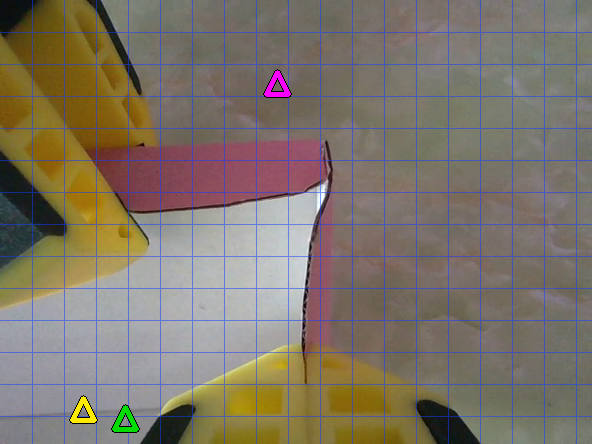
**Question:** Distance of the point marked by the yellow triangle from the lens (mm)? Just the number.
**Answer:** 178

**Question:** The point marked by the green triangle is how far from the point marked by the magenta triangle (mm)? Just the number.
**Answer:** 197

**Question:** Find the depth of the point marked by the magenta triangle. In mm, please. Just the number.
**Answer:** 212

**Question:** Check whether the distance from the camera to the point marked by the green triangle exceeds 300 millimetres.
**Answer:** no

